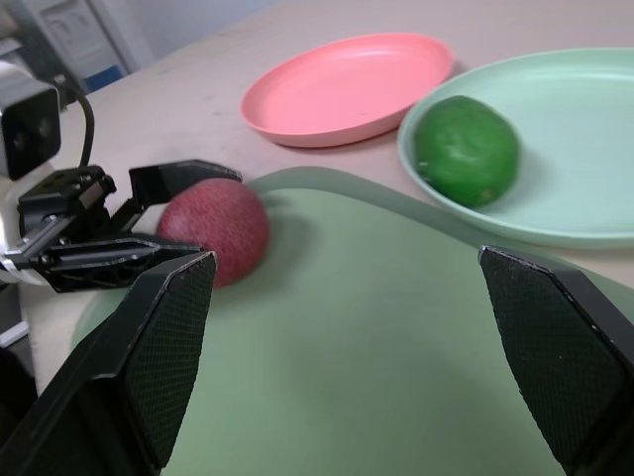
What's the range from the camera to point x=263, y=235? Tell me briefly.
21.7 cm from the camera.
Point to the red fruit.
x=217, y=227
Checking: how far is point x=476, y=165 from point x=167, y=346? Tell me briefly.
I'd say 18.8 cm.
